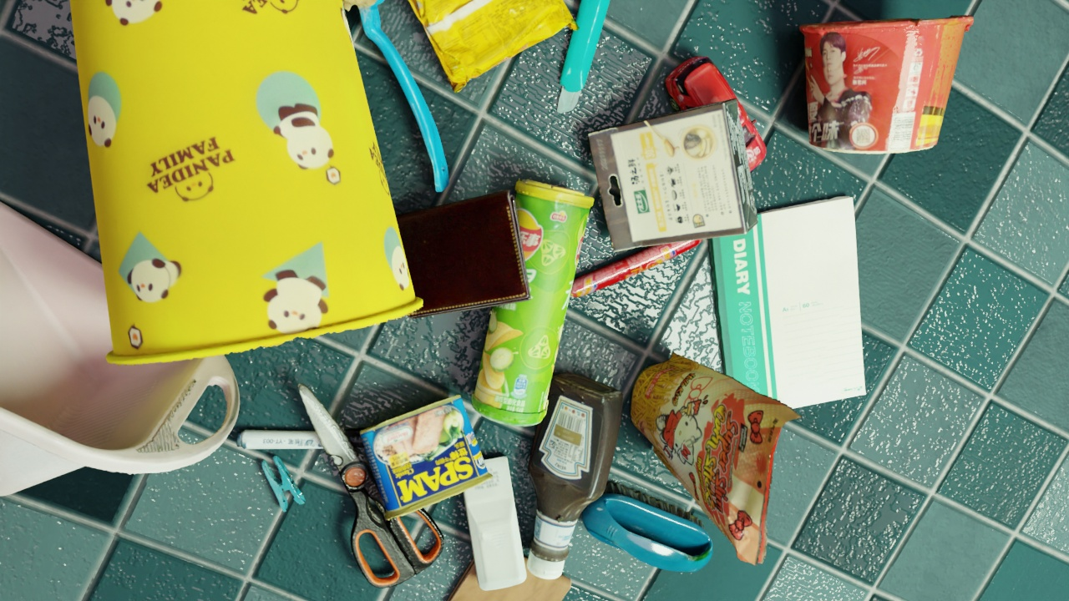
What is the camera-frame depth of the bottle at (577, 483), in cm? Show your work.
Edges: (591, 379), (540, 579)
Real size parallel to the image plane ~ 19.7 cm
Apparent size = sqrt((591 - 540)**2 + (579 - 379)**2) = 206 px
Focal length ~ 770 px
Depth = focal length * real size / apparent size = 770 * 19.7 / 206 = 73.6 cm
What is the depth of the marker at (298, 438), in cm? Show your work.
Edges: (237, 440), (359, 439)
Real size parallel to the image plane ~ 11.5 cm
Apparent size = sqrt((359 - 237)**2 + (440 - 439)**2) = 122 px
Depth = focal length * real size / apparent size = 770 * 11.5 / 122 = 72.6 cm
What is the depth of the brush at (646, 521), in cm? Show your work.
Edges: (592, 502), (709, 560)
Real size parallel to the image plane ~ 12.9 cm
Apparent size = sqrt((709 - 592)**2 + (560 - 502)**2) = 131 px
Depth = focal length * real size / apparent size = 770 * 12.9 / 131 = 75.8 cm
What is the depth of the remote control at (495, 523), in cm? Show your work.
Edges: (485, 459), (506, 588)
Real size parallel to the image plane ~ 12.7 cm
Apparent size = sqrt((506 - 485)**2 + (588 - 459)**2) = 131 px
Depth = focal length * real size / apparent size = 770 * 12.7 / 131 = 74.6 cm
